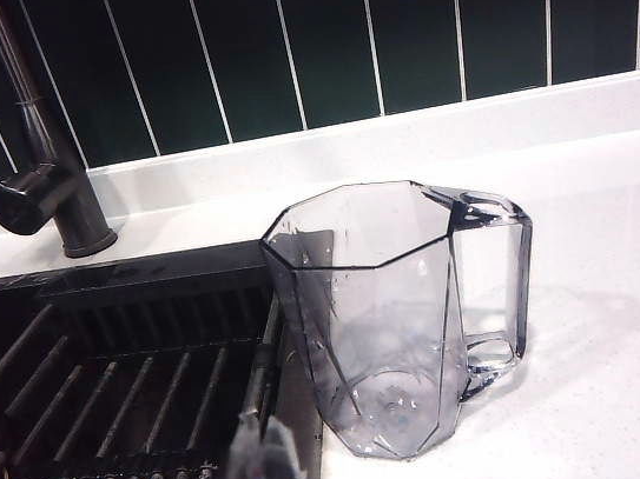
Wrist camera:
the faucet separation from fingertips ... 41.6 cm
